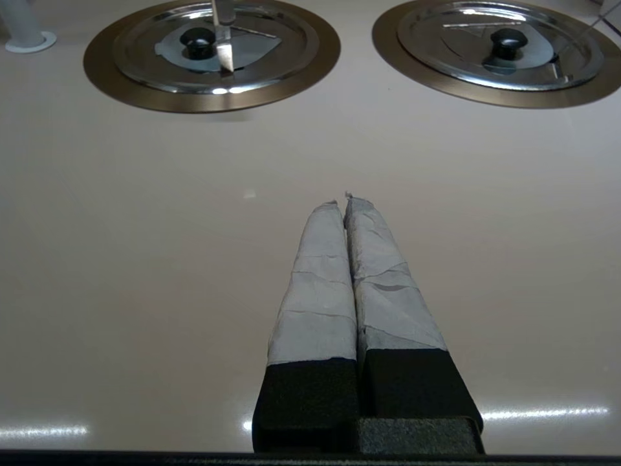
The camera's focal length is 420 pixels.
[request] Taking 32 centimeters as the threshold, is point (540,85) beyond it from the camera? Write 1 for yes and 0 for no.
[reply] 1
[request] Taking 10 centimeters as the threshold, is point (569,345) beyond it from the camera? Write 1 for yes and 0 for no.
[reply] 1
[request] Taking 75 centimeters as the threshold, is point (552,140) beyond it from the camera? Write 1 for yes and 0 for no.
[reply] 0
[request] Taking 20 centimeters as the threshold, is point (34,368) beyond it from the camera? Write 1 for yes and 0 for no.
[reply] 1
